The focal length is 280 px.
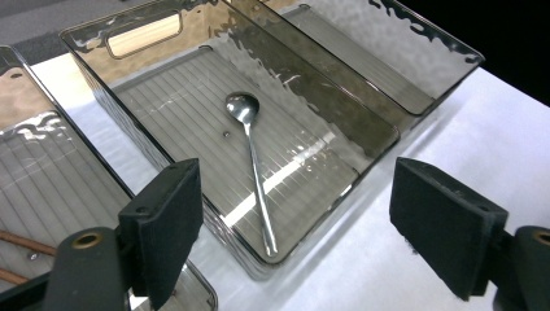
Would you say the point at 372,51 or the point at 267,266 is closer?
the point at 267,266

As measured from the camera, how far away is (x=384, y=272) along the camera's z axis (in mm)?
244

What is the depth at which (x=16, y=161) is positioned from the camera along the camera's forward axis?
0.816 feet

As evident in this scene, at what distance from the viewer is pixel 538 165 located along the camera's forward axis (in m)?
0.336

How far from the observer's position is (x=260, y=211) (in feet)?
0.840

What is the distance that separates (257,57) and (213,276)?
8.92 inches

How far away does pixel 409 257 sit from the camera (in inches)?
10.02

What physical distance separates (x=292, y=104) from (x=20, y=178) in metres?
0.262

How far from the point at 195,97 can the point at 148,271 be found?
0.889 ft

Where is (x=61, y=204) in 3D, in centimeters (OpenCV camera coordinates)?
(-17.9, 4.1, 23.5)

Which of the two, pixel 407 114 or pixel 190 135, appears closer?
pixel 407 114

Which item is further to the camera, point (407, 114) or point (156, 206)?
point (407, 114)

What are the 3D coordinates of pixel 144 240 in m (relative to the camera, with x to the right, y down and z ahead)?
(-0.030, 0.019, 0.064)

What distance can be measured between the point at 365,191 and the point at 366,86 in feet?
0.341

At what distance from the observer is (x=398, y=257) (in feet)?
0.831

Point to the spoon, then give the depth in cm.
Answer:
(243, 108), 31.2 cm

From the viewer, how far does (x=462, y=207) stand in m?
0.069

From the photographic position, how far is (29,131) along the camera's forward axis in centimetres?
26.5
